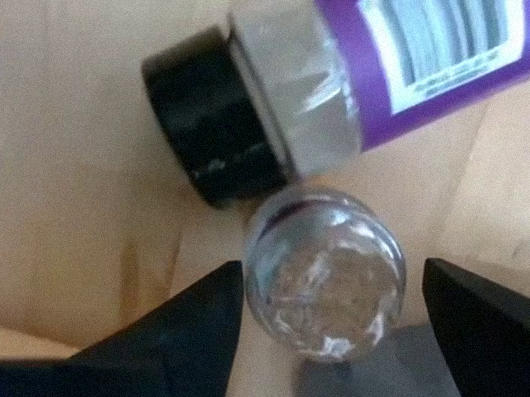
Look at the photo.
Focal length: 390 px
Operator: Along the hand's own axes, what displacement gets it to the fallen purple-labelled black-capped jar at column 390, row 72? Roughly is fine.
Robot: right 11 mm, then up 55 mm, then back 6 mm
